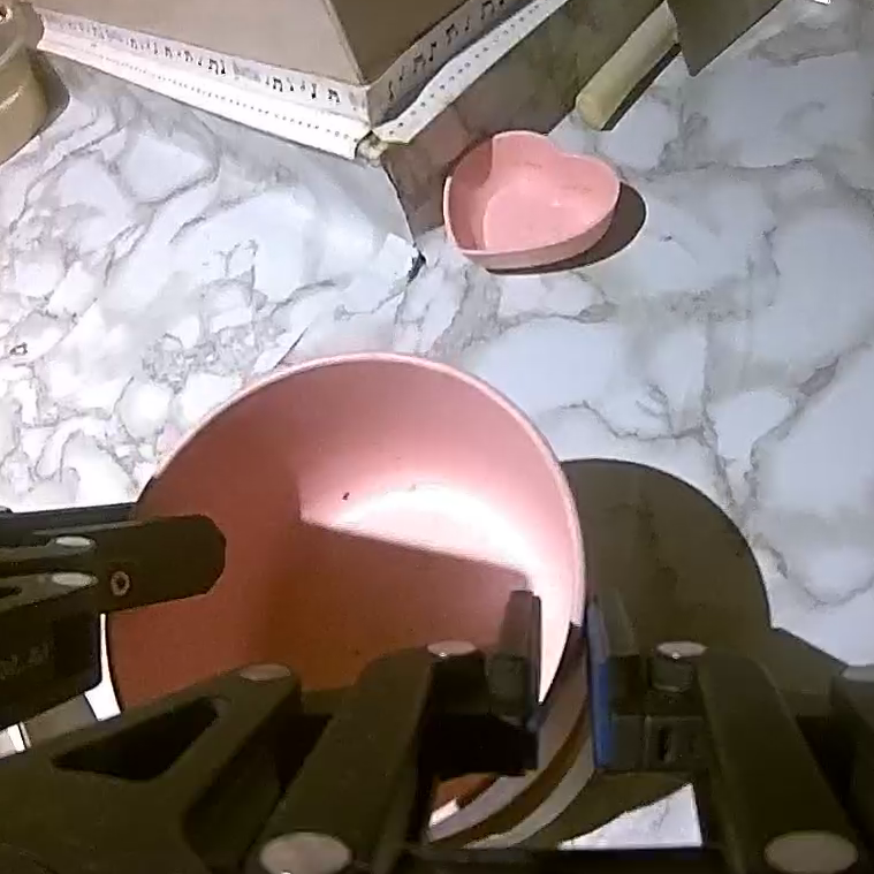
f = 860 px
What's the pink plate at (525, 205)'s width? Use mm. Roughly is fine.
around 72 mm
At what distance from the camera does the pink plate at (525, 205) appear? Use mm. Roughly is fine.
around 357 mm
